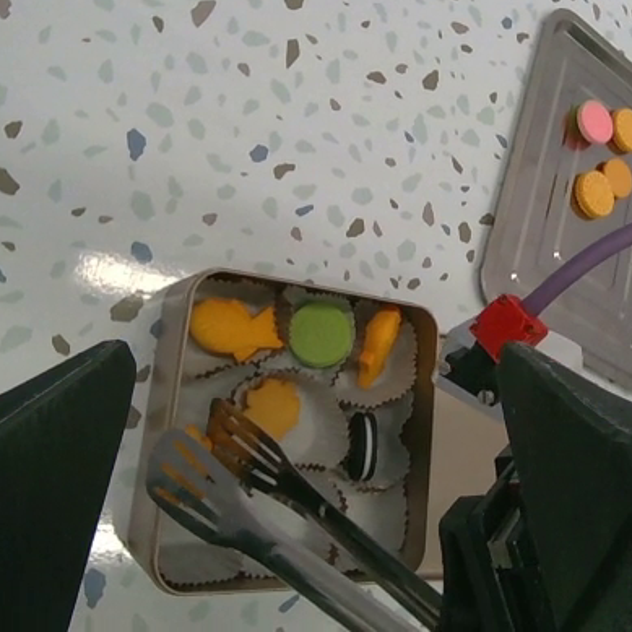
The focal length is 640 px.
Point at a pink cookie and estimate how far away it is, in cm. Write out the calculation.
Pixel: (592, 116)
Endpoints: (585, 103), (605, 142)
Size in the image = sqrt((605 - 585)^2 + (142 - 103)^2) = 44 px
True size ≈ 4.5 cm
Depth = focal length * true size / size in the image = 640 * 4.5 / 44 = 65.5 cm
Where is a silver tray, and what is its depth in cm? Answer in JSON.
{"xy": [618, 311], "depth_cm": 64.1}
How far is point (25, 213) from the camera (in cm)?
38.2
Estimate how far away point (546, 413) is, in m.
0.115
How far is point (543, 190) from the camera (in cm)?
61.2
